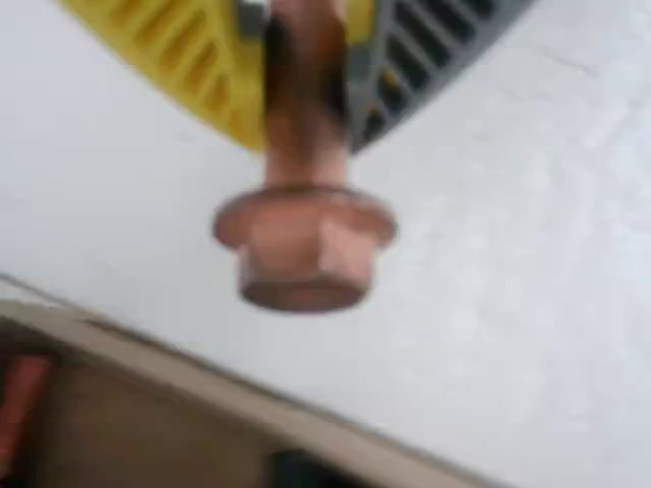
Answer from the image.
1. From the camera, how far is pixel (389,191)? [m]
0.205 meters.
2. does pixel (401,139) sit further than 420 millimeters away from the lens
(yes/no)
No.
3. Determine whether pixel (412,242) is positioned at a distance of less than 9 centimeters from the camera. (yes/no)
No.
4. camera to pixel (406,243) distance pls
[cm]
20.8 centimeters.
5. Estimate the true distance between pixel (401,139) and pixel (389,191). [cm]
2.3 centimeters.
